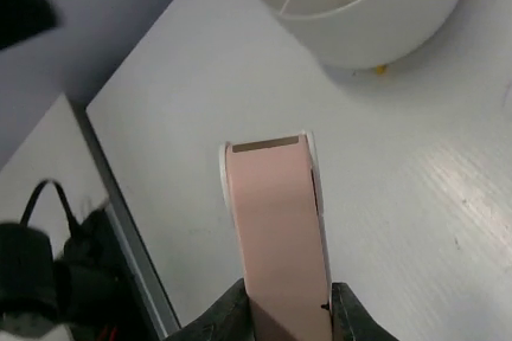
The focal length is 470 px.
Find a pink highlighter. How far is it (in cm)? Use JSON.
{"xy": [270, 181], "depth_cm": 12.0}
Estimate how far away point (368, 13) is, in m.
0.295
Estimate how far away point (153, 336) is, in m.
0.435
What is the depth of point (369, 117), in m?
0.374
